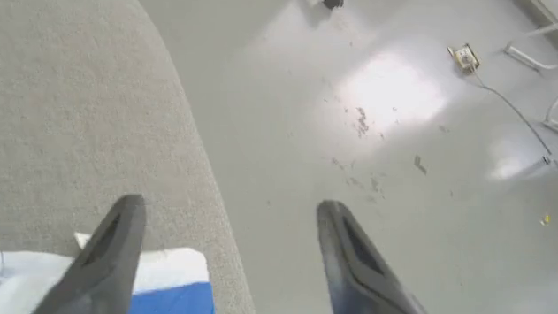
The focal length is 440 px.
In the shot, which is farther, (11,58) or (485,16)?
(485,16)

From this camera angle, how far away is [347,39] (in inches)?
51.69

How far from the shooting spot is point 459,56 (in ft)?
5.638

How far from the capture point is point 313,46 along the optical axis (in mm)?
1190

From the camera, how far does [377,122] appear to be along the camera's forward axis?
3.891ft

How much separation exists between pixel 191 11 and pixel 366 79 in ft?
1.766

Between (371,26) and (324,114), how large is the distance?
52.2 centimetres

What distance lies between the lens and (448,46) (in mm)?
1759

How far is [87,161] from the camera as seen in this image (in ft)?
0.835

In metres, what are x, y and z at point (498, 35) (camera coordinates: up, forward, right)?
(0.552, 2.168, 0.992)

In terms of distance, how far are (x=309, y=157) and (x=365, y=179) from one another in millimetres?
157

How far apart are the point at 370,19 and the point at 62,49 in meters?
1.316

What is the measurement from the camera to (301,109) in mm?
1033

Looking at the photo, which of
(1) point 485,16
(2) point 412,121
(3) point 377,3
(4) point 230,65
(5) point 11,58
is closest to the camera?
(5) point 11,58

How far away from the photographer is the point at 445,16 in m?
1.908

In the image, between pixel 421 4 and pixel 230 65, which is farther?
pixel 421 4

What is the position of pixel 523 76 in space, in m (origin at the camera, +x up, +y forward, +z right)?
(0.344, 2.050, 1.040)
